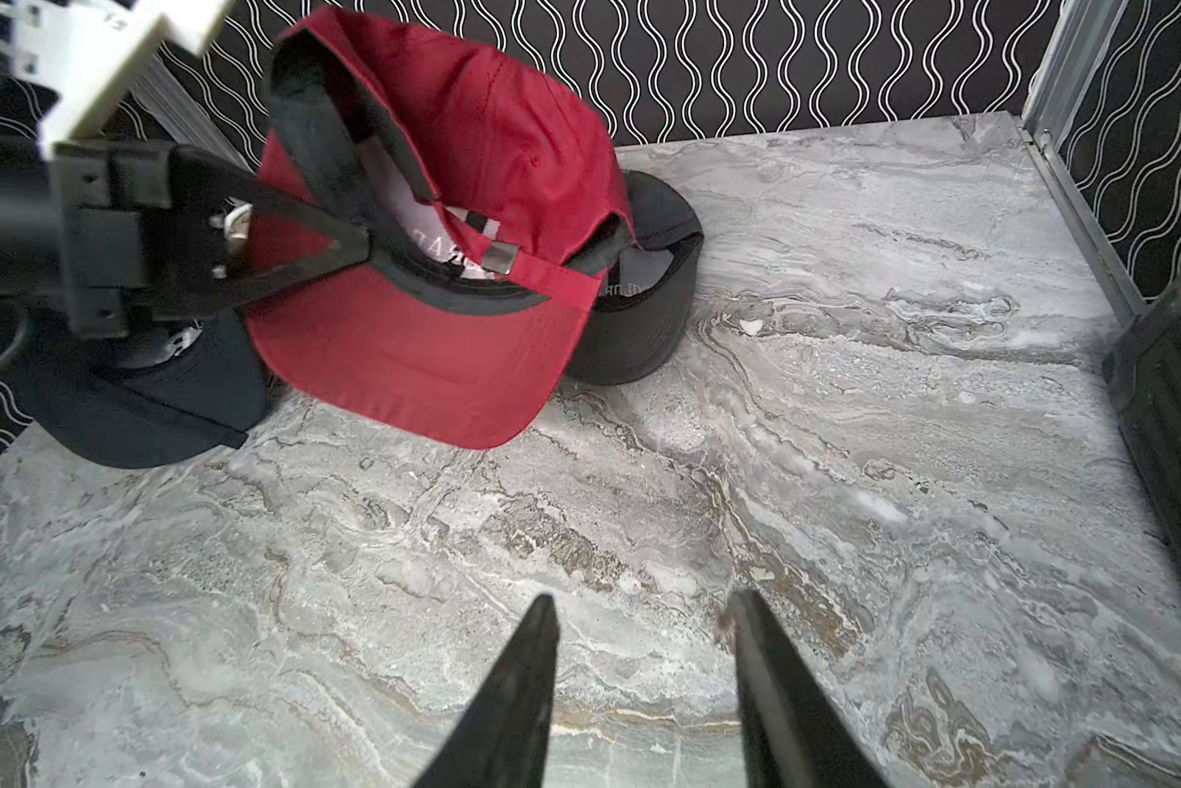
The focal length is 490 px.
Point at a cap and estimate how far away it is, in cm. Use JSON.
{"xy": [433, 141], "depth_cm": 30.8}
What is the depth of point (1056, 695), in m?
0.28
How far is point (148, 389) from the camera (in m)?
0.46
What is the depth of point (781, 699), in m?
0.07
